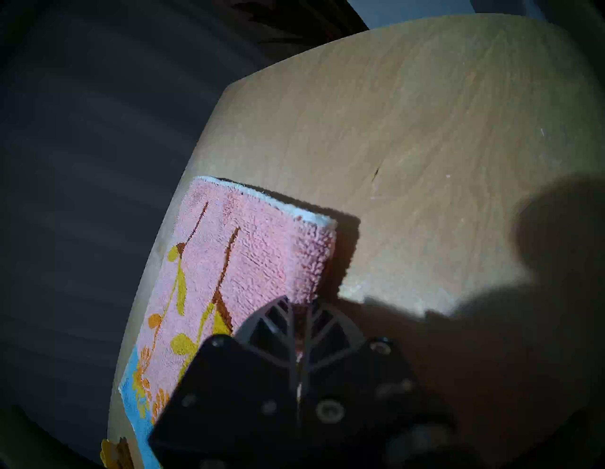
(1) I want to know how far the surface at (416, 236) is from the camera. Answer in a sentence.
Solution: The image puts the surface at (416, 236) at a depth of 4 inches.
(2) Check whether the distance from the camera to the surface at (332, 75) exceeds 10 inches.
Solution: No
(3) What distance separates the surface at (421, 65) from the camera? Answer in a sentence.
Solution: In this image, the depth of the surface at (421, 65) is roughly 4 inches.
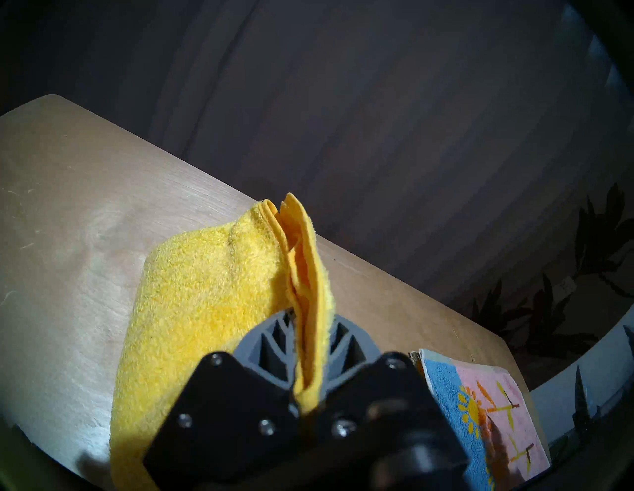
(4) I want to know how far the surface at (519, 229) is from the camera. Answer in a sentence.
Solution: The image puts the surface at (519, 229) at a depth of 40 inches.
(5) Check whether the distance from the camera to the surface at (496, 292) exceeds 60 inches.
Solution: No
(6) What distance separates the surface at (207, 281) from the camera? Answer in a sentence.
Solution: In this image, the depth of the surface at (207, 281) is roughly 7 inches.
